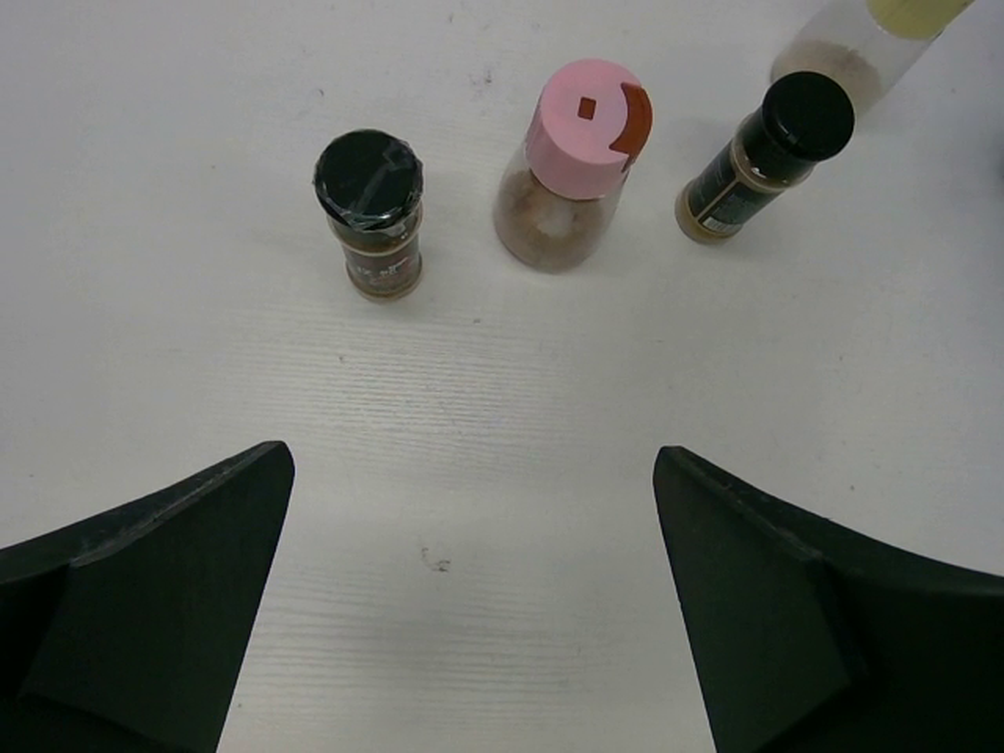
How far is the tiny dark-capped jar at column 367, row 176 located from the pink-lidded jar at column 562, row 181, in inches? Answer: about 3.2 inches
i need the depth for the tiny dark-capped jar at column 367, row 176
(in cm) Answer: about 22.8 centimetres
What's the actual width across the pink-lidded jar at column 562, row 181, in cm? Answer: about 4.5 centimetres
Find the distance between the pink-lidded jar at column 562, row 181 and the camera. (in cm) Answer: about 25.5 centimetres
